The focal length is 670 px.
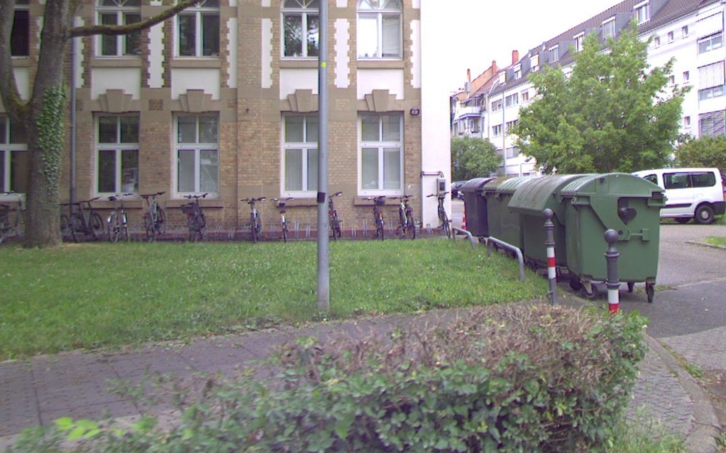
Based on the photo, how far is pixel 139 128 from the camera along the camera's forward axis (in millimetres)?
17921

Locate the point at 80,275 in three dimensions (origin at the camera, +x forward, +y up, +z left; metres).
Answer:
(8.99, -0.61, 3.68)

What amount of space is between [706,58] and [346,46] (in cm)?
3455

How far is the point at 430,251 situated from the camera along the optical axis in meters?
11.5

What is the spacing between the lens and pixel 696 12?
43.3 metres

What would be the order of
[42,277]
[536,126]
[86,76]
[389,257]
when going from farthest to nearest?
[536,126] → [86,76] → [389,257] → [42,277]

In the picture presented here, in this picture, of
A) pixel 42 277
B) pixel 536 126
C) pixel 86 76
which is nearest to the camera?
pixel 42 277

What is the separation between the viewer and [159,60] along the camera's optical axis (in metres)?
17.8

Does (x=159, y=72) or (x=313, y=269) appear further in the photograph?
(x=159, y=72)

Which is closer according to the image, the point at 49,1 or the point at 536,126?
the point at 49,1

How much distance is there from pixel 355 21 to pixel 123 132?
874 centimetres

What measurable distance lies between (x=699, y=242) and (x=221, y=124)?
12014 millimetres

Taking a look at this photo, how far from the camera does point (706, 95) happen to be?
43.6 meters

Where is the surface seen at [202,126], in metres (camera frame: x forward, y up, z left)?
(18.66, 2.71, 4.47)

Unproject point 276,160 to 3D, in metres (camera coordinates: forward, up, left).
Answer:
(18.06, 1.71, 2.33)

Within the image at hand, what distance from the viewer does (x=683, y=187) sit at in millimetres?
22790

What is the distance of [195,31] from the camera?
18.0m

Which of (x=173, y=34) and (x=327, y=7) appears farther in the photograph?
(x=173, y=34)

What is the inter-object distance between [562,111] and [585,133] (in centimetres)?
280

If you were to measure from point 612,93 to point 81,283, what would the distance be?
26.5 metres

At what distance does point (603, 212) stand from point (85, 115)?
14646 mm

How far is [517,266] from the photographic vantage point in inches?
361

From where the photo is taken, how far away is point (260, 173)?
17967 mm
